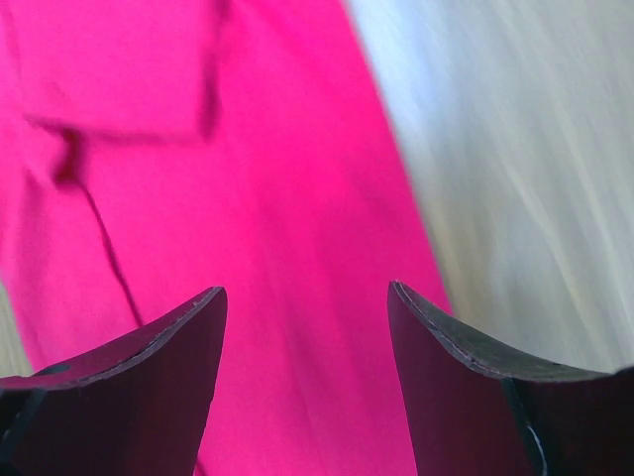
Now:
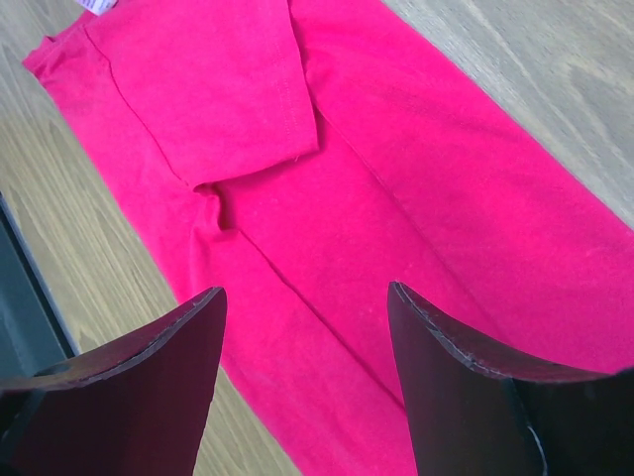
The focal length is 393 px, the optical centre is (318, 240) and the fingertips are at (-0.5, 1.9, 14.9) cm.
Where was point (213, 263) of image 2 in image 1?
[42, 217]
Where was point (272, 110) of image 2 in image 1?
[164, 73]
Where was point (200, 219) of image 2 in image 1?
[36, 162]
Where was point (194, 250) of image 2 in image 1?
[21, 193]
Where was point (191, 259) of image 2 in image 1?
[13, 201]
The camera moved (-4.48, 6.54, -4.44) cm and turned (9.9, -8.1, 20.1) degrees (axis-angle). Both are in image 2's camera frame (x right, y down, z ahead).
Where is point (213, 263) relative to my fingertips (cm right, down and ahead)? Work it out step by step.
Same point in image 1: (42, 217)
Lens distortion: small
Without the rotation = (42, 217) rotated by (-9.9, 8.1, -20.1) degrees = (131, 365)
Parallax in y = 365 − 263 = 102 px
Pixels from centre = 365 − 240 = 125 px
Depth = (focal length × move down − pixels from centre × move ahead) ÷ parallax = (393 × 6.54 − 125 × (-4.44)) ÷ 102 = (2570.22 − (-555)) ÷ 102 = 3125.22 ÷ 102 = 30.6 cm
Right of the camera = (x − centre x) × depth ÷ focal length = (213 − 318) × 30.6 ÷ 393 = -8.2 cm
Down from the camera = (y − centre y) × depth ÷ focal length = (263 − 240) × 30.6 ÷ 393 = 1.8 cm
From the fingertips = (right, down, depth) − fingertips = (-8.2, 1.8, 30.6) − (-0.5, 1.9, 14.9) = (-7.7, -0.1, 15.7) cm
If I closed now, would that point be between the fingertips? no
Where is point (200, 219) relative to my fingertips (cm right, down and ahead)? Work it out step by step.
Same point in image 1: (36, 162)
Lens distortion: small
Without the rotation = (36, 162) rotated by (-9.9, 8.1, -20.1) degrees = (114, 317)
Parallax in y = 317 − 219 = 98 px
Pixels from centre = 317 − 240 = 77 px
Depth = (focal length × move down − pixels from centre × move ahead) ÷ parallax = (393 × 6.54 − 77 × (-4.44)) ÷ 98 = (2570.22 − (-341.88)) ÷ 98 = 2912.1 ÷ 98 = 29.7 cm
Right of the camera = (x − centre x) × depth ÷ focal length = (200 − 318) × 29.7 ÷ 393 = -8.9 cm
Down from the camera = (y − centre y) × depth ÷ focal length = (219 − 240) × 29.7 ÷ 393 = -1.6 cm
From the fingertips = (right, down, depth) − fingertips = (-8.9, -1.6, 29.7) − (-0.5, 1.9, 14.9) = (-8.4, -3.5, 14.8) cm
If I closed now, would that point be between the fingertips? no
